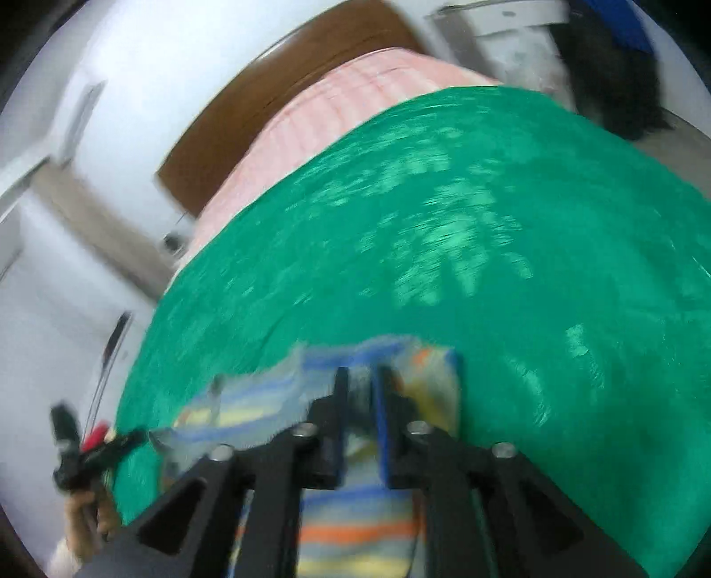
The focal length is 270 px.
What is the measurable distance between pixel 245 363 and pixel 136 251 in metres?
2.26

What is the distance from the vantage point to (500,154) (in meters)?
0.23

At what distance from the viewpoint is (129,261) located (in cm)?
160.5

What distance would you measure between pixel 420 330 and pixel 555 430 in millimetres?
109

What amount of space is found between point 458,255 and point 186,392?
1.371 ft

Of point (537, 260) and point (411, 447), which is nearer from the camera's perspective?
point (411, 447)

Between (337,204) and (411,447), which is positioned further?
(337,204)

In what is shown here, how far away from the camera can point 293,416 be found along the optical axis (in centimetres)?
19.5

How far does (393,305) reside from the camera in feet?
0.68

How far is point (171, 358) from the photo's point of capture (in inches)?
18.87

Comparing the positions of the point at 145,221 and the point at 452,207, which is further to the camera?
the point at 145,221

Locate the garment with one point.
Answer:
(355, 524)

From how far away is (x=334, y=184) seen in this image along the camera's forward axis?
1.465ft

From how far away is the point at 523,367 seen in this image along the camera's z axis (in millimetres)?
125

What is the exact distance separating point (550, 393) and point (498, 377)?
1.25 inches

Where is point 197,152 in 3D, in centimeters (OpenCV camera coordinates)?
(-99.5, -93.2, 125.9)

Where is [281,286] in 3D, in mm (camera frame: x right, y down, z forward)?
(-102, -24, 343)

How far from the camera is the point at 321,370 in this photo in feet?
0.68
